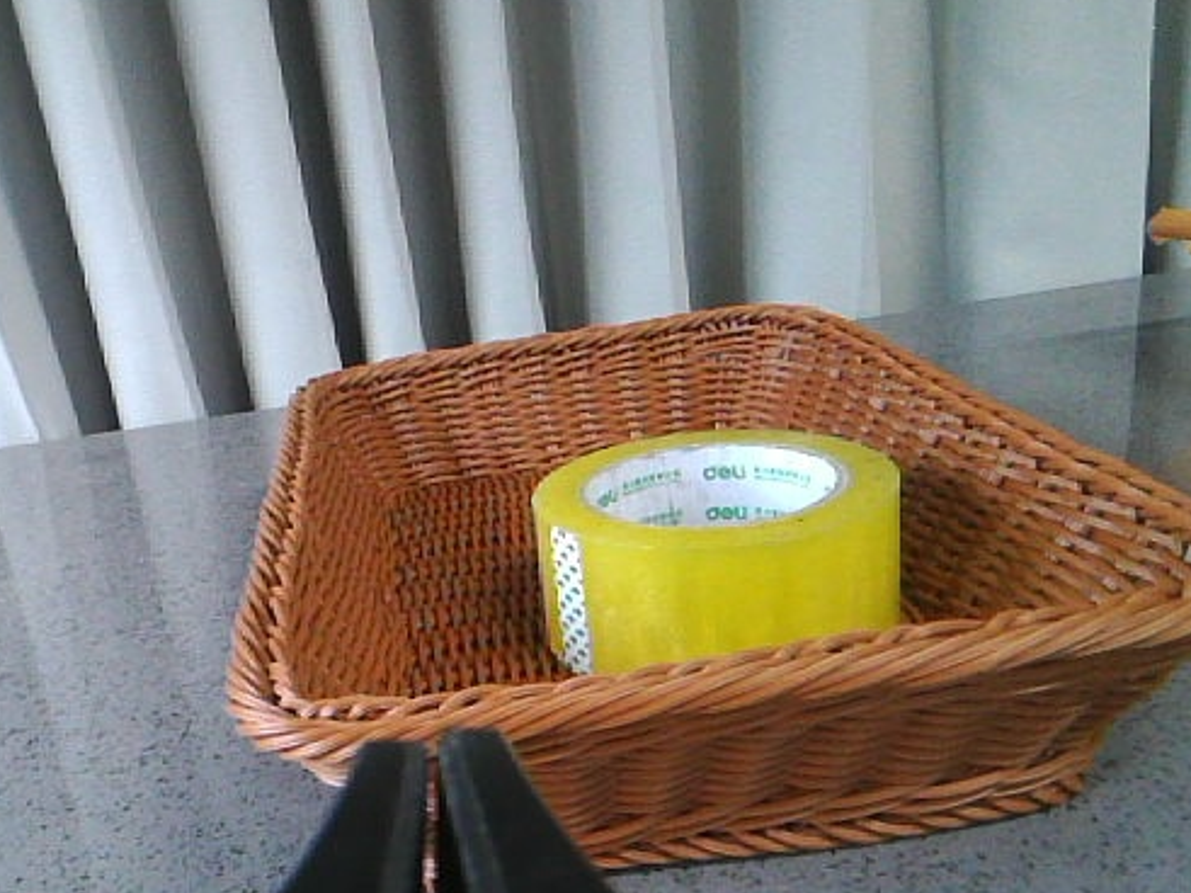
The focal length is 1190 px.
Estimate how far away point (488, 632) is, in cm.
41.2
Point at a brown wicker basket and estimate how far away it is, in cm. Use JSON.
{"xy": [1066, 576], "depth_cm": 32.8}
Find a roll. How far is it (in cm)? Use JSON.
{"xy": [731, 539], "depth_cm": 32.3}
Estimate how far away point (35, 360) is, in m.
0.750
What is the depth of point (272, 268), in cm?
74.2
